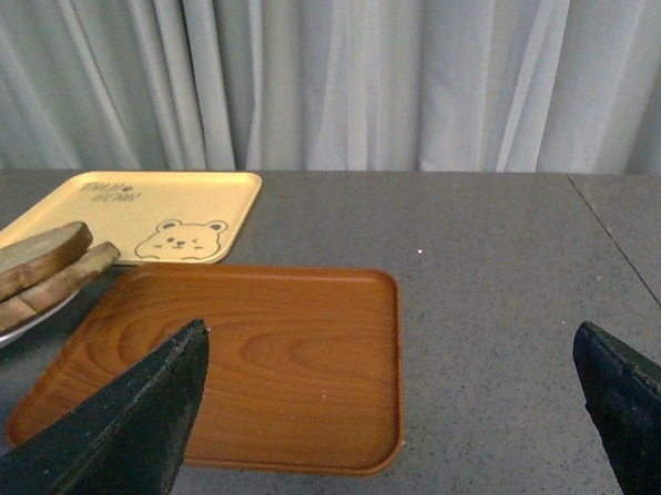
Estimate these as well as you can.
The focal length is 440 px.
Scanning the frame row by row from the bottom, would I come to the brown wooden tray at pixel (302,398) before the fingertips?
yes
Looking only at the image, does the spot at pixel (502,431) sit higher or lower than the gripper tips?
lower
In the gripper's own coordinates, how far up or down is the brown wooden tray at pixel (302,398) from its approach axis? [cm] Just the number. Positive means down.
23.2
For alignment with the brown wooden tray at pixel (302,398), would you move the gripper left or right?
left
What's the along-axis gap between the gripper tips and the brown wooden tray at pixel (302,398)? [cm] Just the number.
17.3
